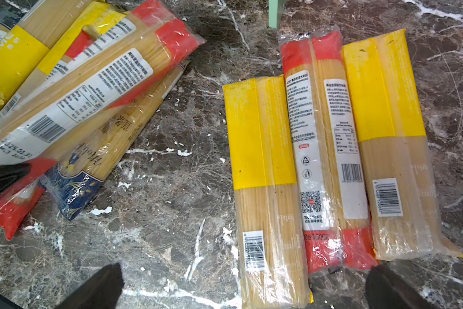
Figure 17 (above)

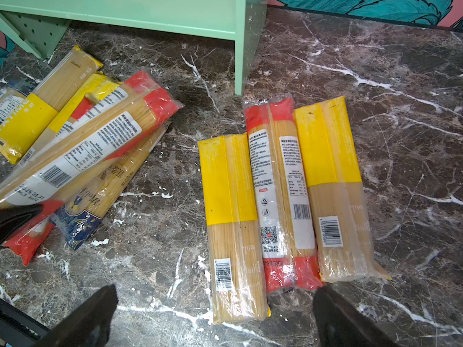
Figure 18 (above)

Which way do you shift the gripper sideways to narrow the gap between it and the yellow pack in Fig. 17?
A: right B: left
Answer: A
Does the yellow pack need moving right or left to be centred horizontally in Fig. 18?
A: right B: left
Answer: B
